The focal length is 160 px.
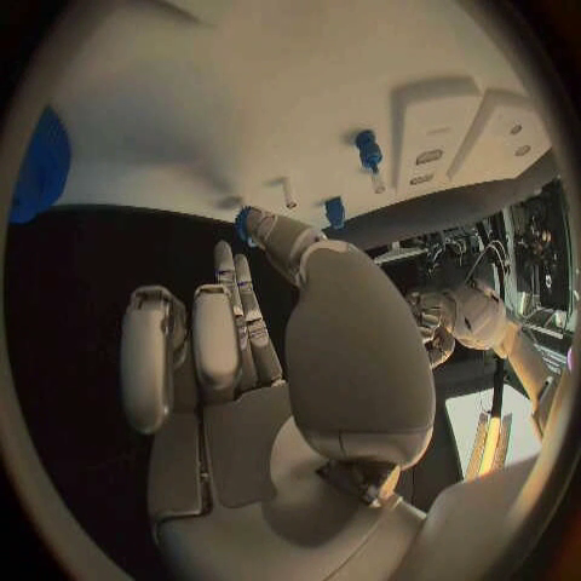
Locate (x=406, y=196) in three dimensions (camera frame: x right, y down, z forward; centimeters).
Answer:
(15.3, -9.6, 16.2)

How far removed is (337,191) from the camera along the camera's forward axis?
0.148m

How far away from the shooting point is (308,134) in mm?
77

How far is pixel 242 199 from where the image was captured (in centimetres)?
12.9

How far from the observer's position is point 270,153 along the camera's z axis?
8.7cm

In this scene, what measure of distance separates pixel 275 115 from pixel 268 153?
0.025 m

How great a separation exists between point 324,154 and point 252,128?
5.3 cm

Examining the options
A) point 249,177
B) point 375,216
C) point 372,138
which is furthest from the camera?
point 375,216

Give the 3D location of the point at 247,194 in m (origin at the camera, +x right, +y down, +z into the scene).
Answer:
(-0.032, -0.064, 0.124)

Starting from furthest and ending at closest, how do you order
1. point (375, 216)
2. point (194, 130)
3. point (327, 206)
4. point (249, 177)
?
point (375, 216) → point (327, 206) → point (249, 177) → point (194, 130)

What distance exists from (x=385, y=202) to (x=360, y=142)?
13.3cm

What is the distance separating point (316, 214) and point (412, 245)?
4.984 feet

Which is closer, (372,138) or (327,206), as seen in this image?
(372,138)

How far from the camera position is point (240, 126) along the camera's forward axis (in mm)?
63

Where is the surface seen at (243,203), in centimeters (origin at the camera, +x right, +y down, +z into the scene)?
(-3.9, -6.3, 13.7)

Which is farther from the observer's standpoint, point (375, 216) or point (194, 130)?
point (375, 216)

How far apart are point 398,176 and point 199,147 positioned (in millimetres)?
158

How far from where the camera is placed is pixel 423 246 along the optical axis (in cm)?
109.6

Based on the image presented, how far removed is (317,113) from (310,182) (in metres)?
0.063

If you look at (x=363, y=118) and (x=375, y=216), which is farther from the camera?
(x=375, y=216)

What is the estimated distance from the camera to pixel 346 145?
88 mm

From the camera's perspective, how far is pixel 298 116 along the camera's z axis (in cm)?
6.5

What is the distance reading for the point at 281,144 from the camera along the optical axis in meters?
0.082
